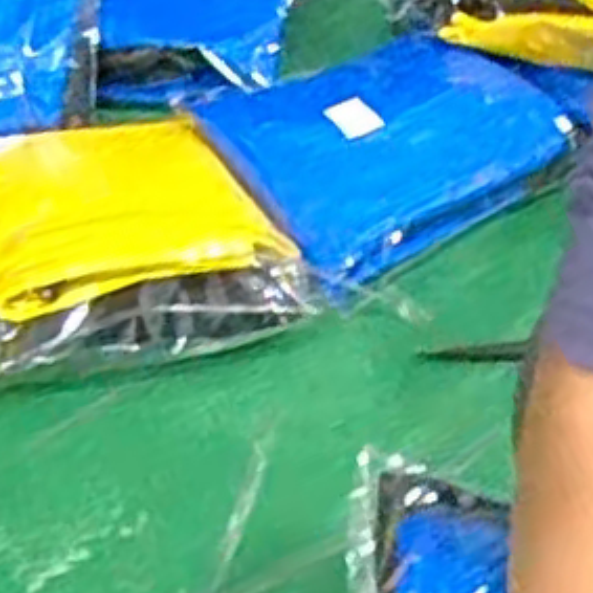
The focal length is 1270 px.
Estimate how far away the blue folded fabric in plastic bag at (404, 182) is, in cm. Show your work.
Opposite edges: (264, 209), (520, 72)
Real span ≈ 22.9 cm
Apparent span = √((520 - 264)² + (209 - 72)²) = 290 px
Depth = focal length × real span / apparent span = 1270 × 22.9 / 290 = 100.3 cm
